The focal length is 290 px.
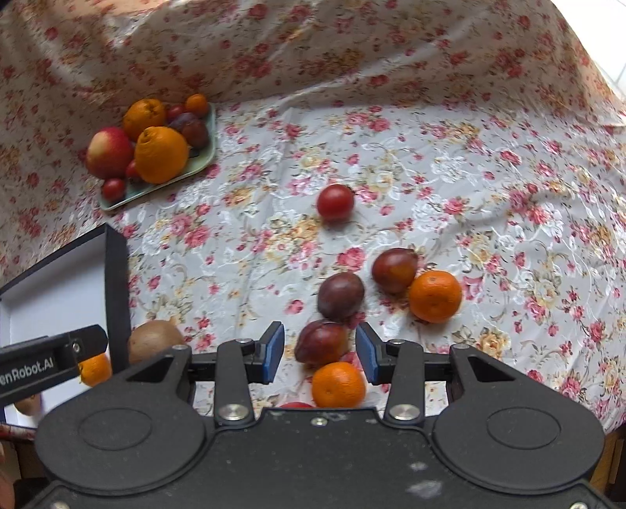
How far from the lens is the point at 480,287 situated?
0.747ft

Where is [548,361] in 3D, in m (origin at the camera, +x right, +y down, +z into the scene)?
(0.205, 0.095, 0.192)

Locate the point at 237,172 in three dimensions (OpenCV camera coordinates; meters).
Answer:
(-0.092, -0.093, 0.305)

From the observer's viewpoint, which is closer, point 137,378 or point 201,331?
point 137,378

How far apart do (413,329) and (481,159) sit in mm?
212

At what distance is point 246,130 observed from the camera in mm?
329

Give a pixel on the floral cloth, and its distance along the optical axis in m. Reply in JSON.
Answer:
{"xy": [450, 164], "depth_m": 0.284}

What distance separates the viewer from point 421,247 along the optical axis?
0.246 m

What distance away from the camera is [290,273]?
0.250m

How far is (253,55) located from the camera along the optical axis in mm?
297

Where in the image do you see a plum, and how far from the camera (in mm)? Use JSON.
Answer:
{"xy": [322, 342], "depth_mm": 199}

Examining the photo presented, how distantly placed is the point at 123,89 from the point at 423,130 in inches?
16.54

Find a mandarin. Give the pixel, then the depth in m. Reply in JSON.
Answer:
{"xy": [338, 384], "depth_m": 0.183}

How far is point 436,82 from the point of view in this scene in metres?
0.320

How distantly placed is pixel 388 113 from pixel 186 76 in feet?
0.916

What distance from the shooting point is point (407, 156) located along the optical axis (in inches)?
11.51

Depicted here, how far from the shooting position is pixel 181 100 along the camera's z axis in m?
0.345

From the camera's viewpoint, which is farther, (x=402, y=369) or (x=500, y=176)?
(x=500, y=176)

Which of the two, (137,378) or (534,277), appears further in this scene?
(534,277)

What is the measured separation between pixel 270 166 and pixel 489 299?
0.253 m
